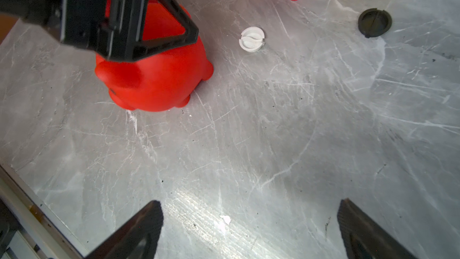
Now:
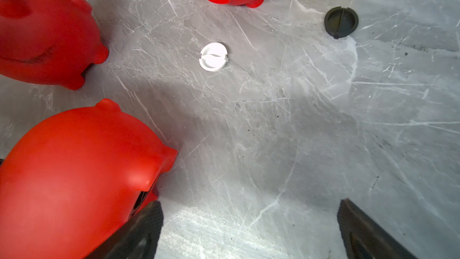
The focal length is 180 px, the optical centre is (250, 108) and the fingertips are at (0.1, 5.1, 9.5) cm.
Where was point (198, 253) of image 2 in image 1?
[217, 197]
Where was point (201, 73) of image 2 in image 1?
[239, 52]
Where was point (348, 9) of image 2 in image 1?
[383, 12]
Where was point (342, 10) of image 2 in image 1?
[377, 12]
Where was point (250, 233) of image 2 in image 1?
[263, 190]
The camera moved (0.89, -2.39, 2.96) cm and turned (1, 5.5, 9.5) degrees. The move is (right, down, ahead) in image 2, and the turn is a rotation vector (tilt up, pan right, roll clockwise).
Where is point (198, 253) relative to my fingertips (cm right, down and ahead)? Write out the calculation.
In image 1: (217, 197)
Lens distortion: small, but non-square pixels can throw off triangulation
Depth by eye ≈ 17.6 cm
Right of the camera ≈ -5.0 cm
Down from the camera ≈ 13.2 cm
Offset = (right, down, depth) - fingertips = (-5.0, 13.2, 17.6) - (0.1, 5.1, 9.5) = (-5.1, 8.1, 8.1) cm
Is that point where the fingertips would close? no
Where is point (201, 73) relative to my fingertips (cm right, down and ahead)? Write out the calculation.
In image 1: (239, 52)
Lens distortion: small, but non-square pixels can throw off triangulation
Depth by eye ≈ 22.5 cm
Right of the camera ≈ -6.0 cm
Down from the camera ≈ -4.0 cm
Offset = (right, down, depth) - fingertips = (-6.0, -4.0, 22.5) - (0.1, 5.1, 9.5) = (-6.1, -9.1, 13.0) cm
Is that point where the fingertips would close? no
